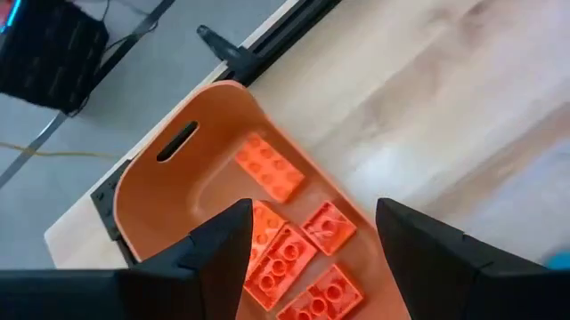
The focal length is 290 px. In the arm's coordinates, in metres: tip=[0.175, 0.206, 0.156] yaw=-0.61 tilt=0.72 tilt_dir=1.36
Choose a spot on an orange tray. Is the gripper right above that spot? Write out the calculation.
Orange tray: pixel (169, 192)
Spot straight below the gripper: (354, 232)
Offset right in the picture ≈ -0.163 m
Offset up in the picture ≈ 0.039 m
Picture right, in the arm's axes = (cos(yaw), sin(yaw)) = (cos(-0.61), sin(-0.61)) = (0.820, -0.573)
Picture up, in the arm's axes = (-sin(yaw), cos(yaw)) = (0.573, 0.820)
Move = offset right × picture right + offset up × picture up = -0.163 × (0.820, -0.573) + 0.039 × (0.573, 0.820) = (-0.111, 0.125) m
Goal = tip + move = (0.175, 0.206) + (-0.111, 0.125) = (0.064, 0.331) m
Length of the move = √((-0.111)² + 0.125²) = 0.167 m
Lined up (within 0.02 m)? 0.167 ≥ 0.02, so no
